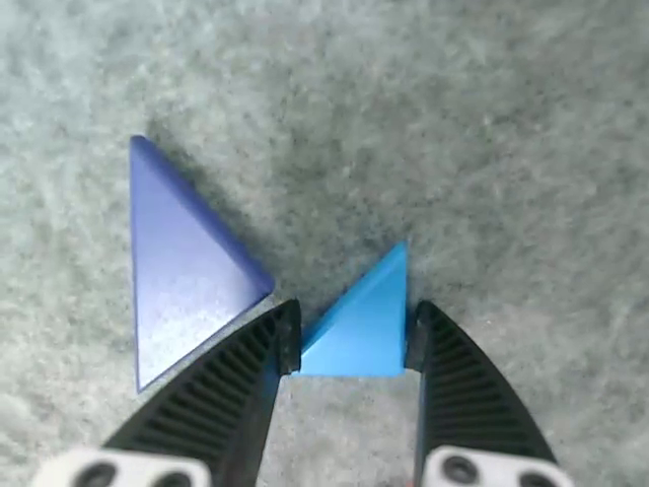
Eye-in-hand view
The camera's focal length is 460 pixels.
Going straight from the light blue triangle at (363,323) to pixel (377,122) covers 4.9 centimeters.
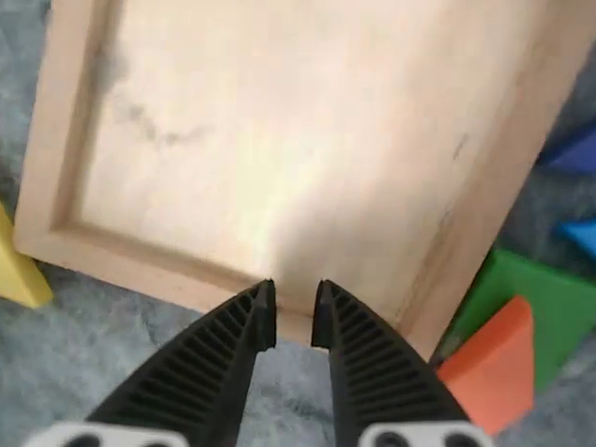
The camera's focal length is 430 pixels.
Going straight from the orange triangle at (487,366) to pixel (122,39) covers 12.8 centimeters.
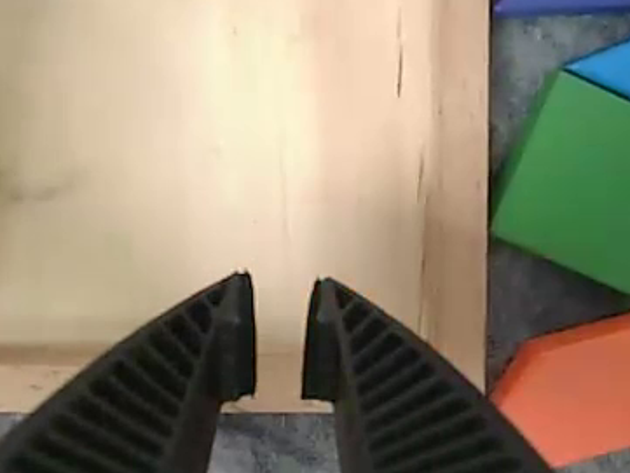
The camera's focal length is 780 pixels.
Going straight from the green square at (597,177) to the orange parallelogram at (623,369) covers 3.9 centimeters.
